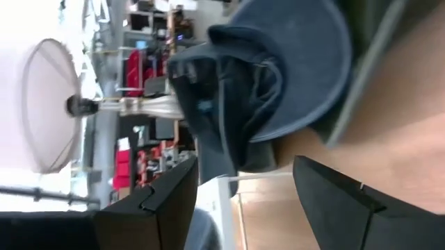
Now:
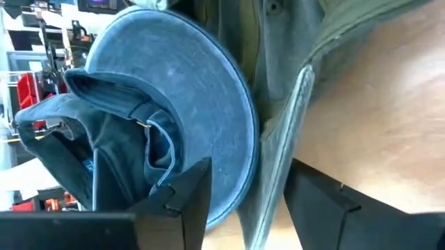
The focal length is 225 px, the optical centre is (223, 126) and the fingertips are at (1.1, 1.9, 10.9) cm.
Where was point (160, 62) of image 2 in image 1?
[283, 19]
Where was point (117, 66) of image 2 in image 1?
[249, 22]
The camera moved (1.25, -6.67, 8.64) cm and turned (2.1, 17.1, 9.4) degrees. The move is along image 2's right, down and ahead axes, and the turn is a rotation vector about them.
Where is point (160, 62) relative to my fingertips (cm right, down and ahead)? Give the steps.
Match in image 1: (283, 19)
Lens distortion: small
With the camera's turn undone = (283, 19) rotated by (-2.1, -17.1, -9.4) degrees = (198, 29)
Parallax in x = 198 - 160 = 38 px
Pixels from centre = 198 - 223 = -25 px
Depth = (focal length * move right - pixels from centre * move ahead) / parallax = (225 * 1.25 - (-25) * 8.64) / 38 = (281.25 - (-216)) / 38 = 497.25 / 38 = 13.1 cm
Right of the camera = (x - centre x) * depth / focal length = (160 - 223) * 13.1 / 225 = -3.7 cm
Down from the camera = (y - centre y) * depth / focal length = (62 - 126) * 13.1 / 225 = -3.7 cm
From the fingertips = (right, down, depth) - fingertips = (-3.7, -3.7, 13.1) - (1.1, 1.9, 10.9) = (-4.8, -5.6, 2.2) cm
Would closing now pinch that exact spot? no
